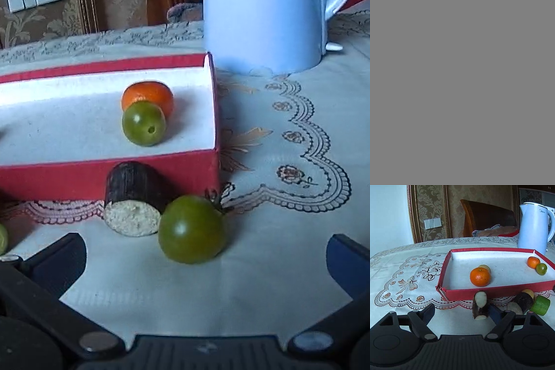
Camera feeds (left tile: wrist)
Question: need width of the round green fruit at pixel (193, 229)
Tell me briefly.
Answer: About 3.2 cm, judging by the image.

